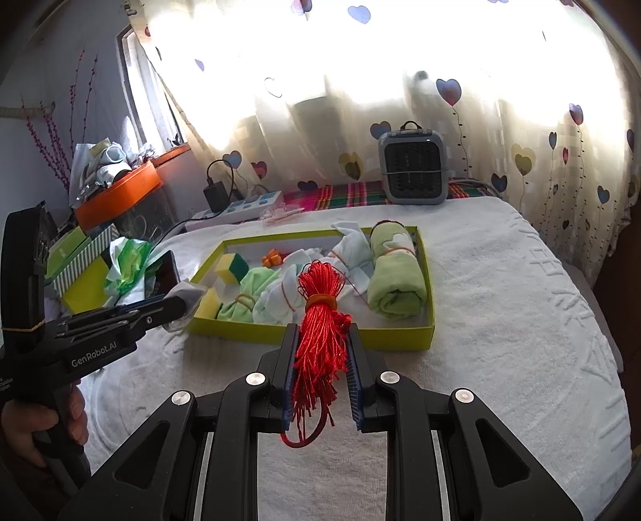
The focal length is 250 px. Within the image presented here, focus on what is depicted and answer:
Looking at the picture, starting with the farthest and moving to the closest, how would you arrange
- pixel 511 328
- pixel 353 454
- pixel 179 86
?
pixel 179 86, pixel 511 328, pixel 353 454

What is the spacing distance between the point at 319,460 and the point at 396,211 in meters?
0.372

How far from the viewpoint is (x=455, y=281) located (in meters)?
0.238

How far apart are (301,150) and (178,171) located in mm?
383

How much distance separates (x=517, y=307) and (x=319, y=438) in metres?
0.221

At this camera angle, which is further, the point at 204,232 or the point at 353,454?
the point at 204,232

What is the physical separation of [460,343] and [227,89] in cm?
62.9

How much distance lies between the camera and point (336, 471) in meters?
0.127

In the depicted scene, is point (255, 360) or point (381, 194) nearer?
point (255, 360)

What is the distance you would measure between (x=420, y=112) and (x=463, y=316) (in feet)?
1.404

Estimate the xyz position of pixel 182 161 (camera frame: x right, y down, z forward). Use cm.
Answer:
(-38.2, -30.3, 57.1)

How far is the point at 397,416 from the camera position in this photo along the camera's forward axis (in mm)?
59

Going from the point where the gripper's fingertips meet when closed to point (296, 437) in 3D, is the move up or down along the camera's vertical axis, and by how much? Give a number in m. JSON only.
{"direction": "down", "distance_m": 0.091}

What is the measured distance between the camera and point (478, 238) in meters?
0.272

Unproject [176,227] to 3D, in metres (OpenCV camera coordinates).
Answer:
(-0.385, -0.114, 0.585)

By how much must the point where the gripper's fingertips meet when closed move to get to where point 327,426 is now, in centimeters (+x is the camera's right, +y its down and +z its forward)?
(0.5, 8.1, 2.8)

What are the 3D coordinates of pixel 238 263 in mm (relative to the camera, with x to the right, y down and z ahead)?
(-105, -8, 312)

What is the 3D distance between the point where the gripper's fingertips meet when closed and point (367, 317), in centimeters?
10.8

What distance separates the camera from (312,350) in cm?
9.4

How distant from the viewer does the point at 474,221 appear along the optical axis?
0.992ft

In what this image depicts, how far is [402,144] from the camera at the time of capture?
347mm

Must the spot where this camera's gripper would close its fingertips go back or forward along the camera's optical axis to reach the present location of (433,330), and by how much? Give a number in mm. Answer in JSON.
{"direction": "forward", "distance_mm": 38}

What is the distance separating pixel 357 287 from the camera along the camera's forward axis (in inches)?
9.89

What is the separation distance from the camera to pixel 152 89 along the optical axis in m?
0.501

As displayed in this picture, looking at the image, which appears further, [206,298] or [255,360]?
[206,298]

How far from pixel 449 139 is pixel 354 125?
0.710 ft

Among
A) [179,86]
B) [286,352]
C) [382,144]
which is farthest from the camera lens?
[179,86]
